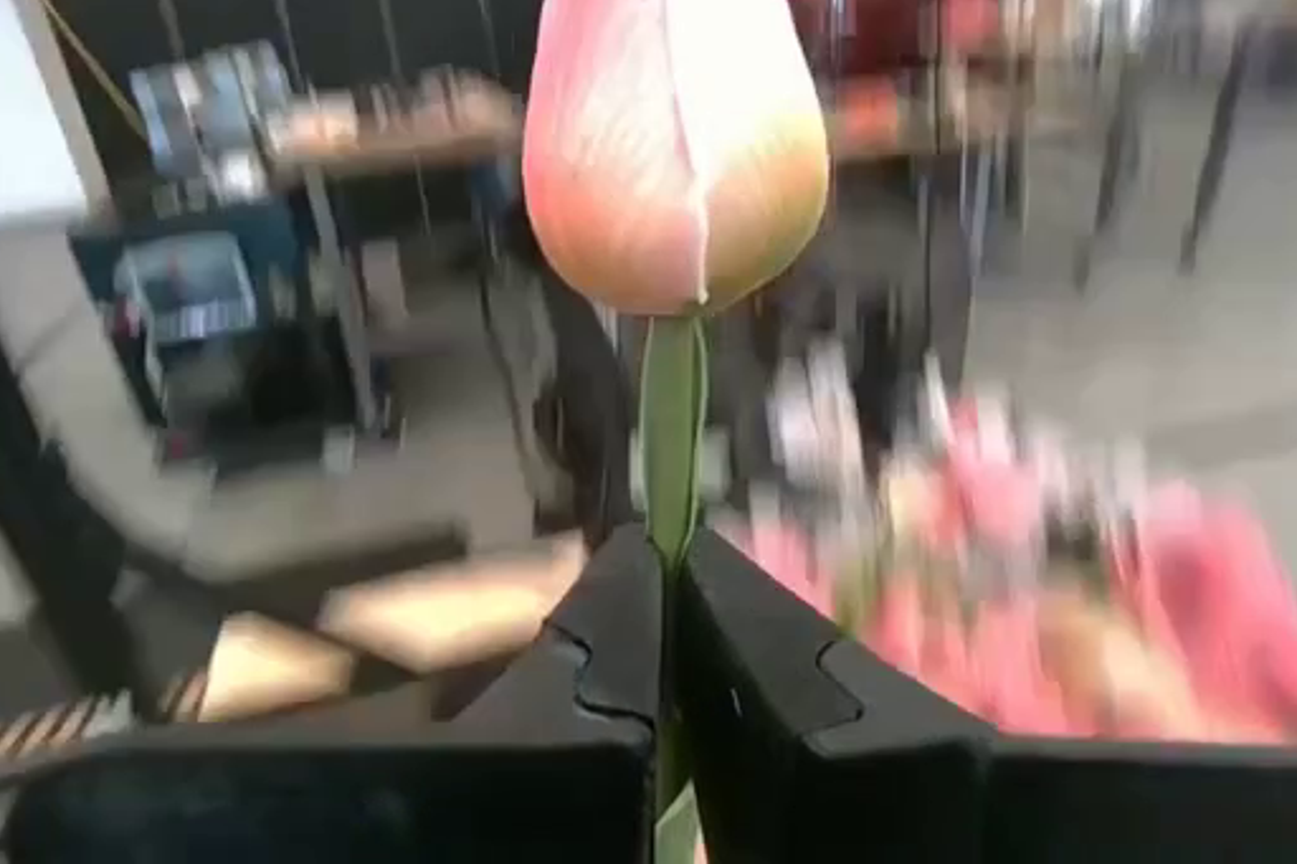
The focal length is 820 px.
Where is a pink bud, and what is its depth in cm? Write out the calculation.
Pixel: (670, 125)
Endpoints: (523, 134), (827, 134)
Apparent span = 827 - 523 = 304 px
Real span ~ 3.3 cm
Distance = focal length * real span / apparent span = 820 * 3.3 / 304 = 8.9 cm
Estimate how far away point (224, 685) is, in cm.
65.6
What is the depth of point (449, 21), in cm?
367.9
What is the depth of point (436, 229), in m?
3.42
